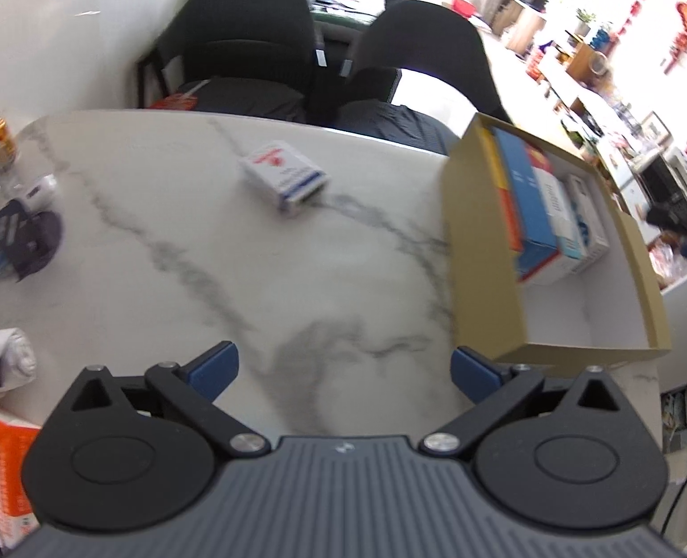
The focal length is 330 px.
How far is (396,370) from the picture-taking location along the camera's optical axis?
307 mm

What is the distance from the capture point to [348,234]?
363 millimetres

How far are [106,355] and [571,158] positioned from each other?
2.036 ft

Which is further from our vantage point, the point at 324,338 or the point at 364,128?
the point at 364,128

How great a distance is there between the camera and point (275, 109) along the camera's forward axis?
0.87m

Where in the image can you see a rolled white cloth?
[13, 358]

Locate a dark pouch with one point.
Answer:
[30,242]

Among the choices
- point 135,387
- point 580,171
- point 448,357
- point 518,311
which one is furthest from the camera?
point 580,171

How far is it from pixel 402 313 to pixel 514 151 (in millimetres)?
236

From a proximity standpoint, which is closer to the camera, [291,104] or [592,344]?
[592,344]

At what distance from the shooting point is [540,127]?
7.094ft

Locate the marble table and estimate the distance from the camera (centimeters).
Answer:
[208, 260], 31.2 centimeters

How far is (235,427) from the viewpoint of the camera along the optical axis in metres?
0.07

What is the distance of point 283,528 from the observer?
1.58 inches

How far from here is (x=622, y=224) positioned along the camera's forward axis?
0.33 m

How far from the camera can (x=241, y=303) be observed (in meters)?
0.30

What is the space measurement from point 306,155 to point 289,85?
0.74 metres

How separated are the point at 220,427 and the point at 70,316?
30.7cm

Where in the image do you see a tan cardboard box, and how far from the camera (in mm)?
(481, 260), 300 mm

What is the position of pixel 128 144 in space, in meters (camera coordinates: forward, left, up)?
(0.353, 0.291, 0.180)

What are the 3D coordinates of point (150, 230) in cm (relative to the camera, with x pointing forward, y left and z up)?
(31.1, 20.7, 5.1)
